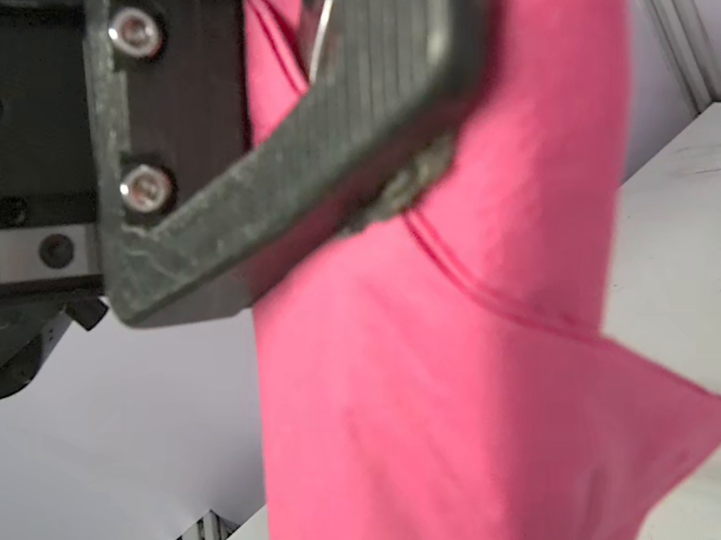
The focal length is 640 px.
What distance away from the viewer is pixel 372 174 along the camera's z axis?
0.06 metres

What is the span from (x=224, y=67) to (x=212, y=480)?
68.1 cm

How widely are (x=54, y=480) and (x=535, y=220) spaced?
0.72 meters

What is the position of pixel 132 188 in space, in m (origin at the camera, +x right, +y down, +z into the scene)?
(-0.034, -0.012, 0.095)

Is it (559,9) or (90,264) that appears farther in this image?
(90,264)

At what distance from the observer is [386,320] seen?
0.210 feet

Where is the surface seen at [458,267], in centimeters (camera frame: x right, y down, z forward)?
(0.9, 0.0, 5.7)

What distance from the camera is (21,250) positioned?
0.11 m

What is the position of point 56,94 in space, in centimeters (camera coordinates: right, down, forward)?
(-5.1, -2.8, 10.6)

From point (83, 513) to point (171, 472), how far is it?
99 millimetres

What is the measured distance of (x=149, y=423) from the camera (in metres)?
0.68

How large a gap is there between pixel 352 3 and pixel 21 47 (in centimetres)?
7.3

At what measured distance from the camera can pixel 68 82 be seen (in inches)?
4.20

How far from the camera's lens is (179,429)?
68.7cm

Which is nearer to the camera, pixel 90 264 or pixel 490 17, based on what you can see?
pixel 490 17

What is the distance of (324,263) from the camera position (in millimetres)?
72

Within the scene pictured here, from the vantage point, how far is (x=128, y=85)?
93 millimetres

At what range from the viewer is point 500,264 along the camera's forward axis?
2.20 inches
